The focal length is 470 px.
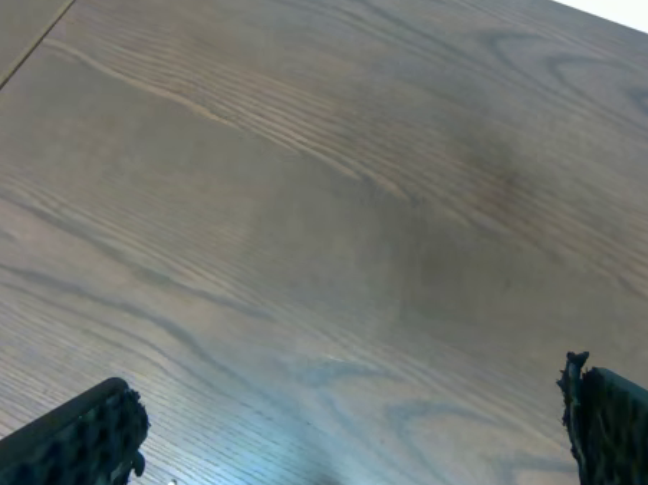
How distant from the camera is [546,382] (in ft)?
1.50

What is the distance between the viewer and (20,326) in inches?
20.21

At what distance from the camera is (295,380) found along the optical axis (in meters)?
0.48

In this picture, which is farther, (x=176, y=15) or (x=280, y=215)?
(x=176, y=15)

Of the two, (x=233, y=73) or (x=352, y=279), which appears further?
(x=233, y=73)

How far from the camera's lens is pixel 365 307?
0.49m

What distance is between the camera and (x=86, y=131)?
0.58 metres

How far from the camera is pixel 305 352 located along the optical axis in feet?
1.59

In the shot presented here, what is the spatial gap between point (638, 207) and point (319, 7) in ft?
1.56

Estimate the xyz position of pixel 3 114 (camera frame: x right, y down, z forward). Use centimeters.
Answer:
(-39.5, -15.9, 60.0)

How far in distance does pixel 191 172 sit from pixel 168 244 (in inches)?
3.55

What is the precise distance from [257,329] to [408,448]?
7.54 inches

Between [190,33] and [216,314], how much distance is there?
14.94 inches

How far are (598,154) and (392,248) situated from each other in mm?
278

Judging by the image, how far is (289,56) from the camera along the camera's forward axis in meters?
0.60

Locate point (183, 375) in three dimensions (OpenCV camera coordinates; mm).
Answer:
(-142, 135, 486)

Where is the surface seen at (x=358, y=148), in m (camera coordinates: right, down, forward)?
(0.042, -0.113, 0.556)

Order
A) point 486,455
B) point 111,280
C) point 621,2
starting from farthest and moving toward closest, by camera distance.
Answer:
1. point 621,2
2. point 111,280
3. point 486,455

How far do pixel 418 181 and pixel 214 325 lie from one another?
27.7 cm

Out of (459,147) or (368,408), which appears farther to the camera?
(459,147)

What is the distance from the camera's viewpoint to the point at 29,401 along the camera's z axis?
1.601 ft

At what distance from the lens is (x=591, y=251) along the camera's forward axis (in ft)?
1.63

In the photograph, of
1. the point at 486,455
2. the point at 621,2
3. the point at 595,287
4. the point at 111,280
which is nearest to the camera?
the point at 486,455
